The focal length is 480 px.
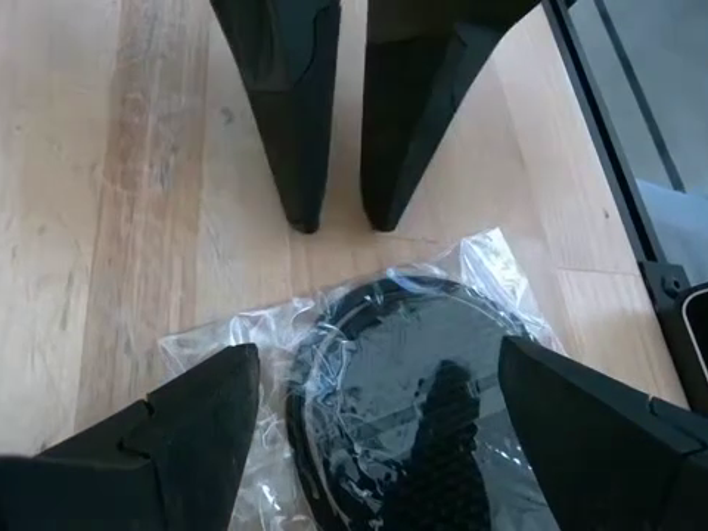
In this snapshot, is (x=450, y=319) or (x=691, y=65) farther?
(x=691, y=65)

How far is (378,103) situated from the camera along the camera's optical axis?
0.123m

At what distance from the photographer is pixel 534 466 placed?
3.65 inches

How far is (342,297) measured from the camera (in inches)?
5.16

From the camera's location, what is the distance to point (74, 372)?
0.103 m

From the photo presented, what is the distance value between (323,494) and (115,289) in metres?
0.070

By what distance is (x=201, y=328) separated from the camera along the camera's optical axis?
0.385 feet

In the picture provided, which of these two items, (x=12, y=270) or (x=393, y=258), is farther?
(x=393, y=258)

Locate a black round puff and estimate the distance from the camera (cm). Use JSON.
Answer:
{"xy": [394, 375], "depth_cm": 12.4}

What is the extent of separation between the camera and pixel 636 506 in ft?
0.217

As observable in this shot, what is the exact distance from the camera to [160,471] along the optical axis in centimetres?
6.0

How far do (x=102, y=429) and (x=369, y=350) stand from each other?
2.87 inches

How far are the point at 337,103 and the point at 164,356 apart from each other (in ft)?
0.332

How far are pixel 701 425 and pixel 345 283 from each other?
0.285 ft

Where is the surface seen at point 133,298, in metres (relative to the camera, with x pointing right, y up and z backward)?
(-0.054, -0.008, -0.114)

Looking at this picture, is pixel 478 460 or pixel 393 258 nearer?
pixel 478 460

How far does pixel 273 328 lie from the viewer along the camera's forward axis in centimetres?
12.3

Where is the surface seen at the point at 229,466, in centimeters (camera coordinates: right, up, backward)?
(-2.3, -3.7, -8.5)
